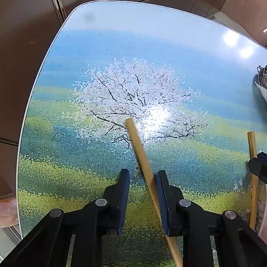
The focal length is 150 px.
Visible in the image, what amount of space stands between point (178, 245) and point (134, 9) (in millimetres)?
307

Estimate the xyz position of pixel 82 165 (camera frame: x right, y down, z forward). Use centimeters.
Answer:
(-4.5, 2.8, 12.7)

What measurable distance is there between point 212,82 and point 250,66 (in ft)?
0.345

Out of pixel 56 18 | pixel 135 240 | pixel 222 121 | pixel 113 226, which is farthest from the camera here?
pixel 56 18

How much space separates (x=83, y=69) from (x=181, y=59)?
0.111m

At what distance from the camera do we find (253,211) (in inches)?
4.86

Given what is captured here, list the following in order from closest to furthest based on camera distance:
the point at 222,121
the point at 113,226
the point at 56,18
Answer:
1. the point at 113,226
2. the point at 222,121
3. the point at 56,18

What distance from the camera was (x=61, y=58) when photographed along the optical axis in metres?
0.146

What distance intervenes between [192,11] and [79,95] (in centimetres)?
68.6

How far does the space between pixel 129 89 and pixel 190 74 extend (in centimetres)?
7.3

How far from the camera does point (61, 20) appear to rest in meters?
0.176

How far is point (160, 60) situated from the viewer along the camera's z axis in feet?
0.503

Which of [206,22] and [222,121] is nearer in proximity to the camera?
[222,121]

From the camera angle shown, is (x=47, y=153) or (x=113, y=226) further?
(x=47, y=153)

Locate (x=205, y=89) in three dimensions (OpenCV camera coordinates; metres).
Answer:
(0.081, -0.050, 0.150)

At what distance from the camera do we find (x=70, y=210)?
0.118 m

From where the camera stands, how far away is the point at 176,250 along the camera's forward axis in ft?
0.366

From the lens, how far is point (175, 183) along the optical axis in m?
0.130

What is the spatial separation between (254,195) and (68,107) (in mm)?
232

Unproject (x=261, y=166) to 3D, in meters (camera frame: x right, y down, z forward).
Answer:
(0.131, 0.035, 0.112)

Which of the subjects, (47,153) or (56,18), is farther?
(56,18)

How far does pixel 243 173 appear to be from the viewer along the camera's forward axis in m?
0.135

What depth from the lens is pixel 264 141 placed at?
144 millimetres
